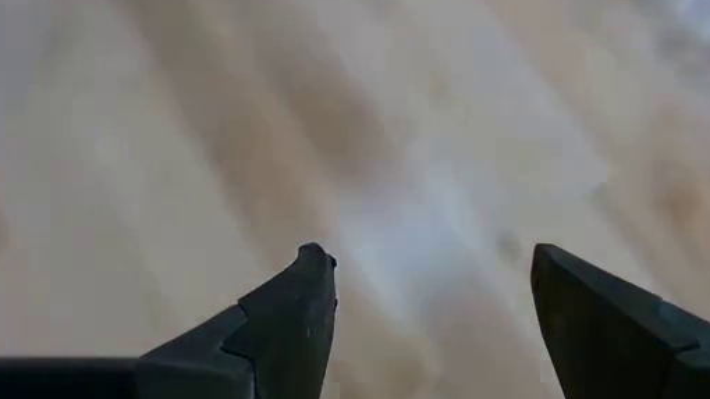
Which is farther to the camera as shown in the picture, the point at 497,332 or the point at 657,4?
the point at 657,4

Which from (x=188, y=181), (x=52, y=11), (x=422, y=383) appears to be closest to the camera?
(x=422, y=383)

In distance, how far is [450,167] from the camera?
0.224 meters

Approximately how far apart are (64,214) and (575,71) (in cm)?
26.8

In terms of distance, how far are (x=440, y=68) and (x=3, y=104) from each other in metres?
0.217

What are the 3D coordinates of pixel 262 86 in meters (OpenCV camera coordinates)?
(-0.047, -0.058, 0.235)

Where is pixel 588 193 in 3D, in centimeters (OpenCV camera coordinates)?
(11.9, -0.3, 22.1)

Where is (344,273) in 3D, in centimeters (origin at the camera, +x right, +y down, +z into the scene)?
(-0.4, 3.3, 20.7)

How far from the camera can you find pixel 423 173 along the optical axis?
222 mm

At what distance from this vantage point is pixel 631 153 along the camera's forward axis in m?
0.228

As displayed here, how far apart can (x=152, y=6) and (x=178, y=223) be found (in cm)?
12.4

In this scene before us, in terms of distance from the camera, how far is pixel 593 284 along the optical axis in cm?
7.9

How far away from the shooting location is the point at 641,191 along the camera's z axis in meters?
0.222

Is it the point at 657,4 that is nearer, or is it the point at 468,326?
the point at 468,326

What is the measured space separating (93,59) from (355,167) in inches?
5.71

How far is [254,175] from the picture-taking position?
220 mm

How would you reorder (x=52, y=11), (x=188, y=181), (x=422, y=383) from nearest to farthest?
1. (x=422, y=383)
2. (x=188, y=181)
3. (x=52, y=11)

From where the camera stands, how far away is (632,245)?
213 mm

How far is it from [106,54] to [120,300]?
0.414 feet

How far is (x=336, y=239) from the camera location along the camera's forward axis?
0.693ft

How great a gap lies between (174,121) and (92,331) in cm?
10.1

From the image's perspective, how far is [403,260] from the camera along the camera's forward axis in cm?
20.9
